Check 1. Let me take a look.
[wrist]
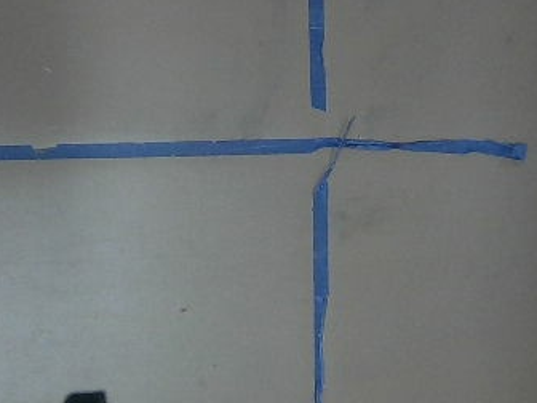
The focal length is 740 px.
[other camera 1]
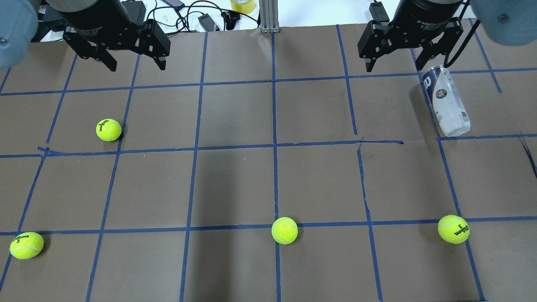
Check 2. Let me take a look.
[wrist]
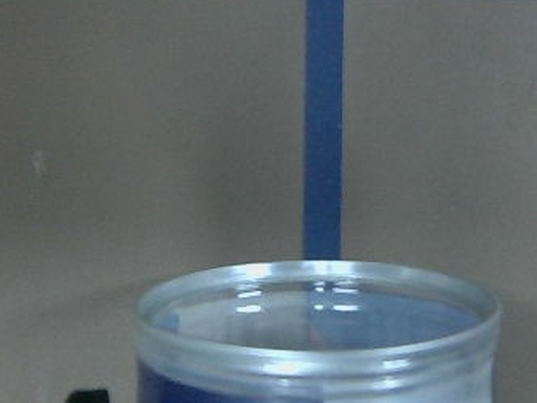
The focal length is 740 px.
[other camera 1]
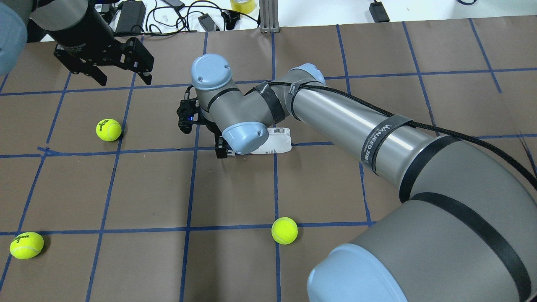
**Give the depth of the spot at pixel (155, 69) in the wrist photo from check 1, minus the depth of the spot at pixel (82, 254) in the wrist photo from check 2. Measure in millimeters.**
286 millimeters

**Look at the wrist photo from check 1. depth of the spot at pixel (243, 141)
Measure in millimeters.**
approximately 488 millimeters

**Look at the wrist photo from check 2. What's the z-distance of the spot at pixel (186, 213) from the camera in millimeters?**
approximately 195 millimeters

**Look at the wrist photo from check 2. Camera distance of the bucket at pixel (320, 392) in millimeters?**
approximately 126 millimeters

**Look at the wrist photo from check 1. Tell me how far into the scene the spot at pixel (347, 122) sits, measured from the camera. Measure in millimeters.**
approximately 485 millimeters

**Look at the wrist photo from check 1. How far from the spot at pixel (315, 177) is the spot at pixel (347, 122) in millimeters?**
approximately 43 millimeters

